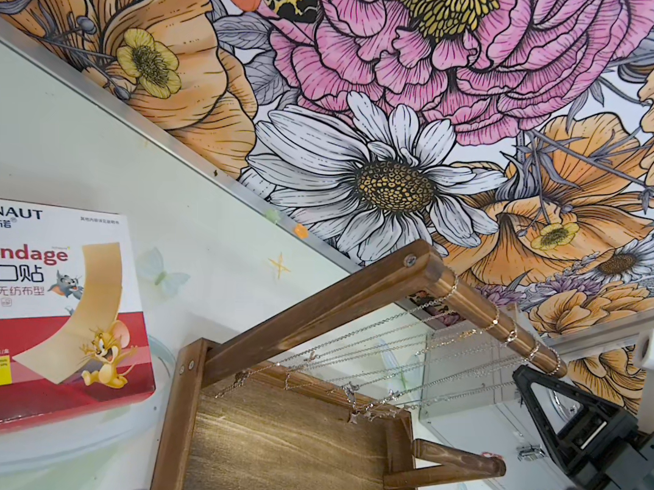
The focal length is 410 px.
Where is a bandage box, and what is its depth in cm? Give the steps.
Pixel: (42, 352)
Opposite edges: (35, 203), (48, 420)
Size in pixels = √((48 - 35)² + (420 - 203)²) = 217 px
Real size ≈ 13.3 cm
Depth = focal length × real size / size in pixels = 410 × 13.3 / 217 = 25.1 cm
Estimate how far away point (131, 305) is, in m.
0.300
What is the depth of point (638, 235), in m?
0.600
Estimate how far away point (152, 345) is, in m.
0.347
